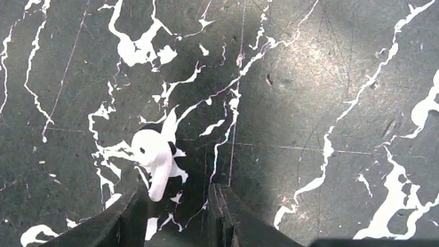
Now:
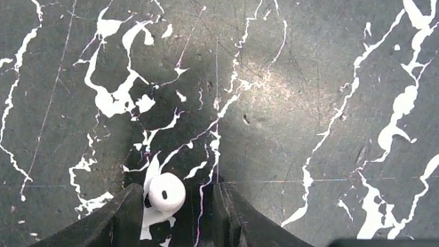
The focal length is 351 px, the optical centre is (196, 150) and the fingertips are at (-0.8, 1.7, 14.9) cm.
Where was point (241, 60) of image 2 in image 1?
[269, 16]
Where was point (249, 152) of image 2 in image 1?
[269, 114]
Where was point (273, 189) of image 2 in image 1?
[290, 155]
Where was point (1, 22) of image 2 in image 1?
out of view
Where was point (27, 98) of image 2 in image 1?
[53, 40]
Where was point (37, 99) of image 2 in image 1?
[62, 42]
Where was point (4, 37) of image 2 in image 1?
out of view
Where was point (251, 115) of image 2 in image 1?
[274, 76]
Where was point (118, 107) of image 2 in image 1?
[140, 57]
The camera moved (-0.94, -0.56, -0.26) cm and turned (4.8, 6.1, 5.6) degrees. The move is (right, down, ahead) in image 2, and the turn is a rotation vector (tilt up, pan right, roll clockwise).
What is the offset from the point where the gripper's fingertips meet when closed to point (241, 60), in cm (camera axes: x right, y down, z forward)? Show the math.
In image 1: (269, 16)
Lens distortion: small
With the camera's turn undone = (269, 16) rotated by (-4.8, -6.1, -5.6) degrees = (218, 46)
Shift in x = 218 - 241 = -23 px
Pixels from centre = 218 - 196 = 22 px
Depth = (focal length * move right - pixels from centre * move ahead) / shift = (351 * (-0.94) - 22 * (-0.26)) / (-23) = (-329.94 - (-5.72)) / (-23) = -324.22 / (-23) = 14.1 cm
Right of the camera = (x - centre x) * depth / focal length = (241 - 196) * 14.1 / 351 = 1.8 cm
Down from the camera = (y - centre y) * depth / focal length = (60 - 150) * 14.1 / 351 = -3.6 cm
Offset = (right, down, depth) - fingertips = (1.8, -3.6, 14.1) - (-0.8, 1.7, 14.9) = (2.6, -5.3, -0.8) cm
Between the fingers? no
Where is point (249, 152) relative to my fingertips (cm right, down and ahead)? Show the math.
In image 1: (269, 114)
Lens distortion: small
With the camera's turn undone = (269, 114) rotated by (-4.8, -6.1, -5.6) degrees = (228, 139)
Shift in x = 228 - 249 = -21 px
Pixels from centre = 228 - 196 = 32 px
Depth = (focal length * move right - pixels from centre * move ahead) / shift = (351 * (-0.94) - 32 * (-0.26)) / (-21) = (-329.94 - (-8.32)) / (-21) = -321.62 / (-21) = 15.3 cm
Right of the camera = (x - centre x) * depth / focal length = (249 - 196) * 15.3 / 351 = 2.3 cm
Down from the camera = (y - centre y) * depth / focal length = (152 - 150) * 15.3 / 351 = 0.1 cm
Offset = (right, down, depth) - fingertips = (2.3, 0.1, 15.3) - (-0.8, 1.7, 14.9) = (3.1, -1.6, 0.4) cm
Between the fingers? maybe
